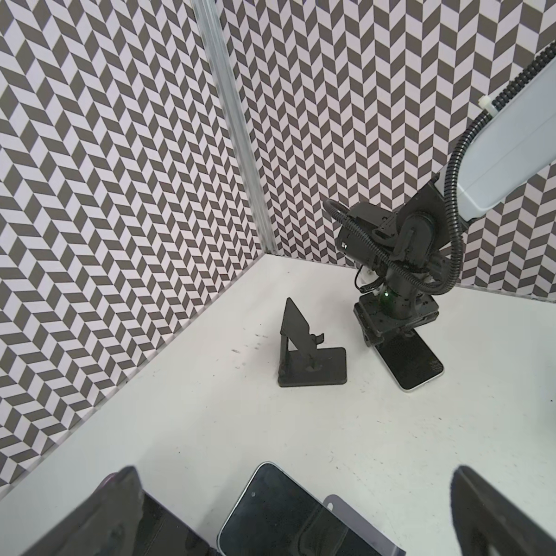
Estimate how far the black folding phone stand @ 309,367 sits to the left or right of the gripper tips.
(a) left: 3.7 centimetres (b) right: 3.7 centimetres
b
Let me know the depth of the black folding phone stand @ 309,367.
(a) 82.6 centimetres (b) 48.8 centimetres (c) 17.1 centimetres (d) 28.9 centimetres
b
